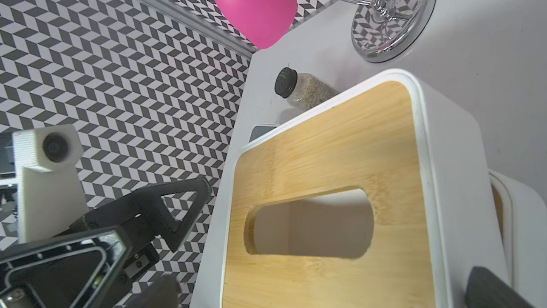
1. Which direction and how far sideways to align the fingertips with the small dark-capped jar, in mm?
3 mm left
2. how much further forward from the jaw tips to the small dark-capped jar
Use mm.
350 mm
